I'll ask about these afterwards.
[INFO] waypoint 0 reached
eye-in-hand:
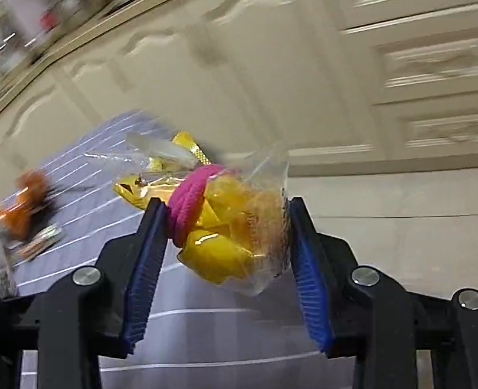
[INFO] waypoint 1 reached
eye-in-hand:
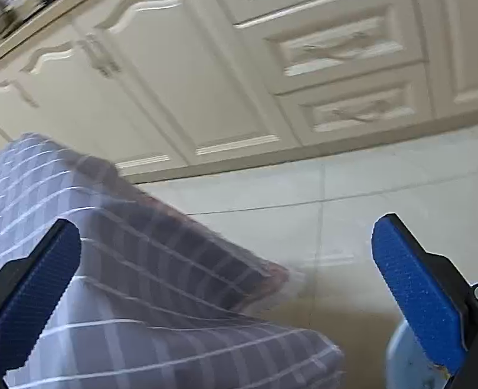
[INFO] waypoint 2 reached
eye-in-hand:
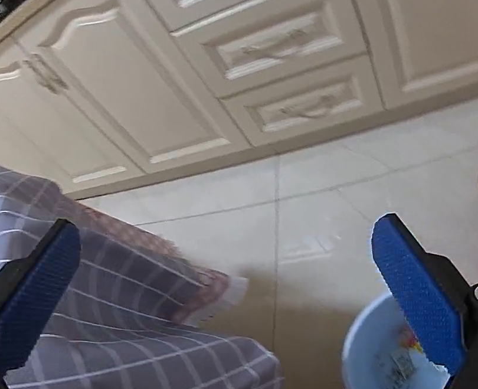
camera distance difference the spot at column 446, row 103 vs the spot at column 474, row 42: 0.21 metres
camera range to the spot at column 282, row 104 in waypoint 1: 0.96 metres
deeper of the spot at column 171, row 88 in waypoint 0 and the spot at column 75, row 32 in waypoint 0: the spot at column 75, row 32 in waypoint 0
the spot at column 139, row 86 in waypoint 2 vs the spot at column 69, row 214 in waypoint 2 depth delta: 0.43 metres
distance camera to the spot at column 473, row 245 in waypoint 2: 0.74 metres
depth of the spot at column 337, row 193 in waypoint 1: 1.05 metres
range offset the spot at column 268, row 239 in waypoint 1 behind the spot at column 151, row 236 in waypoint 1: 0.71 metres
